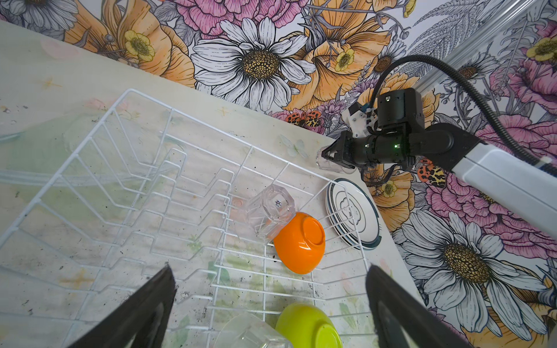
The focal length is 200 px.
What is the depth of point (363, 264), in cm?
52.1
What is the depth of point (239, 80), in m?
0.57
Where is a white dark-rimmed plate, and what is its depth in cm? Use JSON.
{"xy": [366, 214], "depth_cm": 59.4}
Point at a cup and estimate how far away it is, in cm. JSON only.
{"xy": [246, 332], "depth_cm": 23.9}
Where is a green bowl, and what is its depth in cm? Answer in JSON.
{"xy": [304, 324], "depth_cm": 27.9}
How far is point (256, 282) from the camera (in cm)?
34.9
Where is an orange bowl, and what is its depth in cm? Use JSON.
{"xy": [300, 239], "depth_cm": 35.3}
